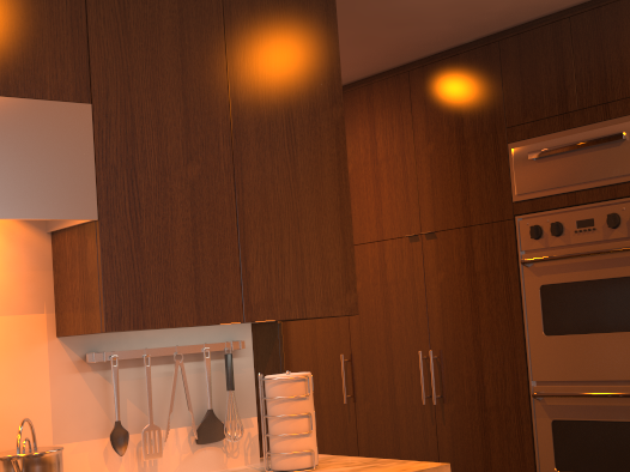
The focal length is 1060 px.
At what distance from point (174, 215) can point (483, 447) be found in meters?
2.26

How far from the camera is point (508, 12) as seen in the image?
440 centimetres

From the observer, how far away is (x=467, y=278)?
480 cm

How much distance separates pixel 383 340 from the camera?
5.26 meters

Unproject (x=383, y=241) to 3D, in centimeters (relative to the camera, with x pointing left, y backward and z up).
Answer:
(-34, -526, -3)

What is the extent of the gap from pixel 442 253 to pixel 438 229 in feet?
0.38

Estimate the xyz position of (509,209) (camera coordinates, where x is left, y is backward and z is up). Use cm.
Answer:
(-85, -460, 12)

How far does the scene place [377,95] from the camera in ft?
17.4

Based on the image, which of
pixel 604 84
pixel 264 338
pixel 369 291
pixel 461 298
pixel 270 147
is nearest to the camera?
pixel 270 147

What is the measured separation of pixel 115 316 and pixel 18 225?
435 millimetres

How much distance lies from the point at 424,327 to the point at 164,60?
234cm

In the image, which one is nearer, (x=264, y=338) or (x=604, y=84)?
(x=264, y=338)

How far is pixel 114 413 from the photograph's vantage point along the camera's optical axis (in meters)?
3.22

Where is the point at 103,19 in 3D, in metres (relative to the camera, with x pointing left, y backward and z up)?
(0.58, -3.00, 0.60)

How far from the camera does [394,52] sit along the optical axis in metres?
4.94

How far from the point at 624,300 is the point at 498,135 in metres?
0.97

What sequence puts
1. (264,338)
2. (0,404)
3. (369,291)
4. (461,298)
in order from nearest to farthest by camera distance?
(0,404), (264,338), (461,298), (369,291)

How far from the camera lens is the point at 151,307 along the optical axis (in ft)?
9.81

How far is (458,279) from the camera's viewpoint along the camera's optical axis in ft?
15.9

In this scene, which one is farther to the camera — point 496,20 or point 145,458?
point 496,20

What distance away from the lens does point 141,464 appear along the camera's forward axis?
10.7ft

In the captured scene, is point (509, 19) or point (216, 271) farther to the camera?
point (509, 19)

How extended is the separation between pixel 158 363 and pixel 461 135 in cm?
208
